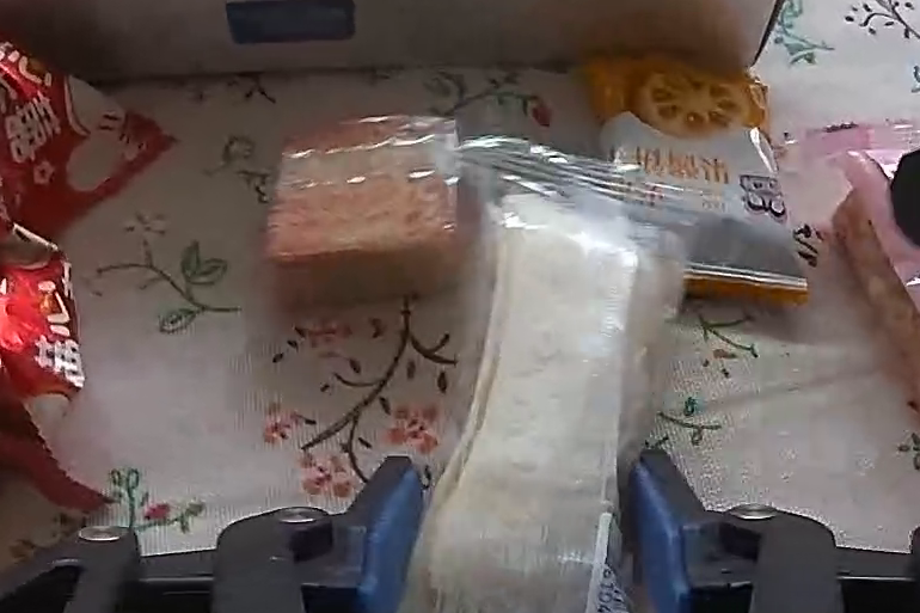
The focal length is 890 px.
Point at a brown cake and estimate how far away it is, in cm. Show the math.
Position in the image: (368, 207)
Endpoints: (268, 217), (458, 202)
Size in pixels = sqrt((458 - 268)**2 + (217 - 202)**2) = 191 px
Real size ~ 3.9 cm
Depth = focal length * real size / size in pixels = 890 * 3.9 / 191 = 18.2 cm
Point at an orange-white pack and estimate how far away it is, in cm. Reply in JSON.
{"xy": [692, 165], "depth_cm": 19.8}
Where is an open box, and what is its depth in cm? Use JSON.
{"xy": [317, 4], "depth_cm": 20.3}
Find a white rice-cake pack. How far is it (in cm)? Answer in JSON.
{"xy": [556, 392], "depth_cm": 14.1}
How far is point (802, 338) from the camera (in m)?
0.19
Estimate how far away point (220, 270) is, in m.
0.19
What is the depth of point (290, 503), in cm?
16.2
